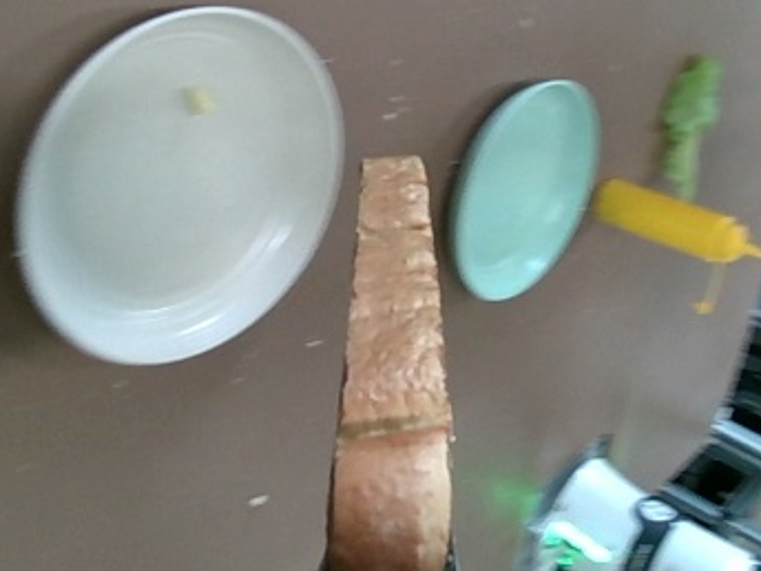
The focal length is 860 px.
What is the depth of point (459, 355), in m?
0.799
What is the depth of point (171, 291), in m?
0.494
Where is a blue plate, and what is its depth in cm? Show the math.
Location: (532, 164)
Opposite edges: (486, 300), (560, 79)
Apparent size = sqrt((560 - 486)^2 + (300 - 79)^2) = 233 px
True size ≈ 20.1 cm
Distance = focal length * true size / apparent size = 860 * 20.1 / 233 = 74.2 cm
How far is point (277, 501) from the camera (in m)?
0.654
